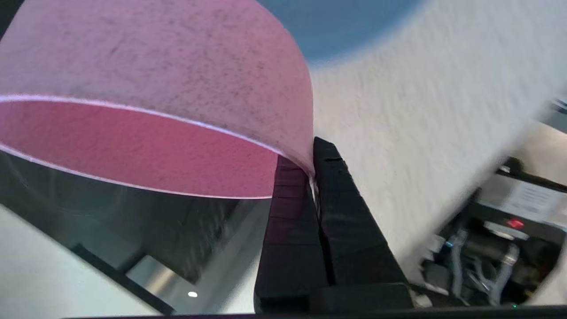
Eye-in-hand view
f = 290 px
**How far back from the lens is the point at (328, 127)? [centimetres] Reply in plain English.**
Somewhere near 22.9 centimeters.

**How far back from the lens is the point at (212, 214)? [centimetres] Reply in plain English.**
Somewhere near 29.8 centimeters.

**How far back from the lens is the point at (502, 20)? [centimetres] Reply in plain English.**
Somewhere near 17.1 centimeters.

